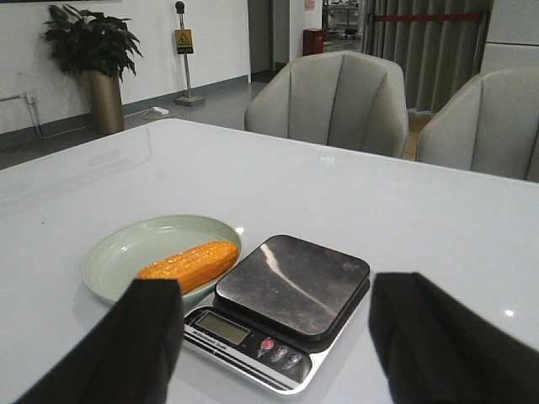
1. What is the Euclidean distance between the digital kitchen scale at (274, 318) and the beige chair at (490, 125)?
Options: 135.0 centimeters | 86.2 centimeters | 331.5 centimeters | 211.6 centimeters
86.2 centimeters
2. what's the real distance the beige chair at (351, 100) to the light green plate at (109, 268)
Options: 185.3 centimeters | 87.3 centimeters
87.3 centimeters
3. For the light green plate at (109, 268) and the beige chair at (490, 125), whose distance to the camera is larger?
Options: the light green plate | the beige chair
the beige chair
